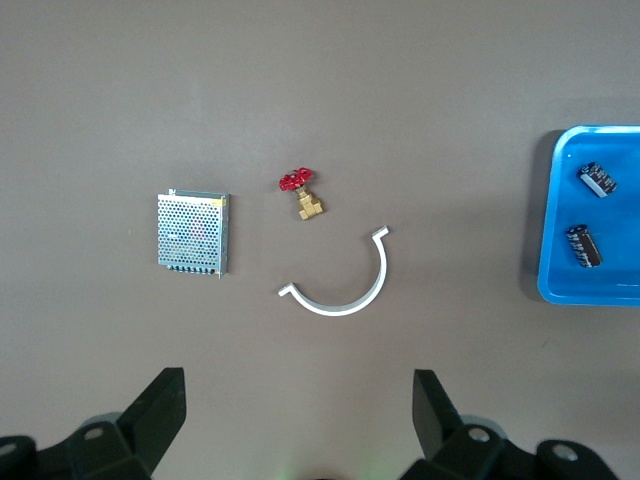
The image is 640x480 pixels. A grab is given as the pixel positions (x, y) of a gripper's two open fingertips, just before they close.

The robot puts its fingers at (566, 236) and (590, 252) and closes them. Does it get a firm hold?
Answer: No

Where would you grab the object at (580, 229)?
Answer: [[559, 260], [604, 242]]

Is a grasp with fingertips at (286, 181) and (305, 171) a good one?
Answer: No

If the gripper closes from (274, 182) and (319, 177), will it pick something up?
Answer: Yes

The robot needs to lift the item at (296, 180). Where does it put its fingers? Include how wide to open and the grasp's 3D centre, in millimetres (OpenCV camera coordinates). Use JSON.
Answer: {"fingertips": [[290, 166], [303, 191]], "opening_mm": 43, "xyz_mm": [-40, -99, 590]}

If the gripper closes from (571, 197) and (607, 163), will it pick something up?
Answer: Yes

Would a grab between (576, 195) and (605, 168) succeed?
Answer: Yes

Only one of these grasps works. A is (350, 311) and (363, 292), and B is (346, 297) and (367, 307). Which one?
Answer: B

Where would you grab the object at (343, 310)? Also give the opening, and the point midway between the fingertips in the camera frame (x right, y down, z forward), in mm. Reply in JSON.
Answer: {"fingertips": [[354, 289], [365, 311]], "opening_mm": 41, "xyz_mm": [59, 91, 628]}

